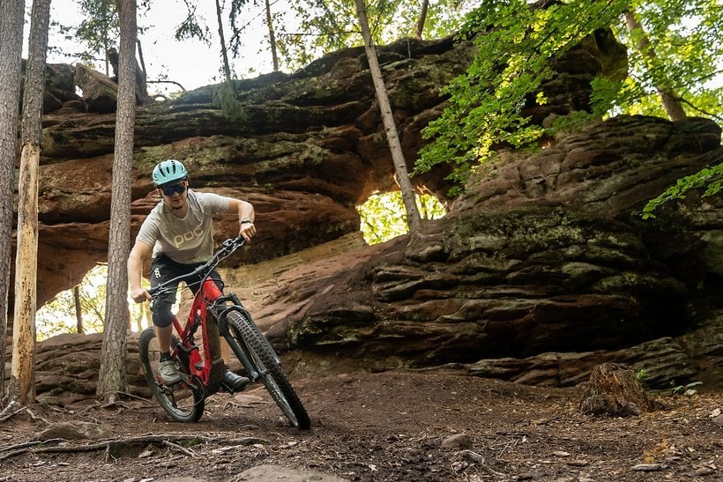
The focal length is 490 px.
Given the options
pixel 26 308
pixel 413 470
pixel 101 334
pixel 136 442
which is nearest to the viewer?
pixel 413 470

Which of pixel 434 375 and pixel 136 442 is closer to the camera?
pixel 136 442

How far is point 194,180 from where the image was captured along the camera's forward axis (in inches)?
538

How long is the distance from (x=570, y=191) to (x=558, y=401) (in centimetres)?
476

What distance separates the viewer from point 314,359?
8280 mm

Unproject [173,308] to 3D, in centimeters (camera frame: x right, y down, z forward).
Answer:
(-193, 69, 494)

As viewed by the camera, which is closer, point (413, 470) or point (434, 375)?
point (413, 470)

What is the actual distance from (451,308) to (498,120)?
3064 mm

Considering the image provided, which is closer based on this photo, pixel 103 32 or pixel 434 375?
pixel 434 375

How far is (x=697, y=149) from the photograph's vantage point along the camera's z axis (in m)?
9.87

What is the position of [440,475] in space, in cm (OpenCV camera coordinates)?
(47, 141, 297)

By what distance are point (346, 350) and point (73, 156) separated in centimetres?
1075

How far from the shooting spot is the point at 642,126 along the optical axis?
10.6m

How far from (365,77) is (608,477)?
1312 centimetres

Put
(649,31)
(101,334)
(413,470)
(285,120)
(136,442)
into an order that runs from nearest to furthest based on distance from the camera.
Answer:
(413,470) < (136,442) < (101,334) < (649,31) < (285,120)

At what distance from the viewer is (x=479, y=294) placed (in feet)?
26.5

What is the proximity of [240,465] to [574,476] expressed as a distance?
2010 millimetres

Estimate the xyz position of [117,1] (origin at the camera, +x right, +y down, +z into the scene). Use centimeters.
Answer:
(-593, -583, 1154)

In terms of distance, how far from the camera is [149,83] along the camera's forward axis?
571 inches

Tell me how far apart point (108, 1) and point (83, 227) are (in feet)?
19.7

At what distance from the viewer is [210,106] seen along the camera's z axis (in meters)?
14.5

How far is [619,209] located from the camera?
29.5 ft

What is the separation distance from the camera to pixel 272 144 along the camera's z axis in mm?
14466
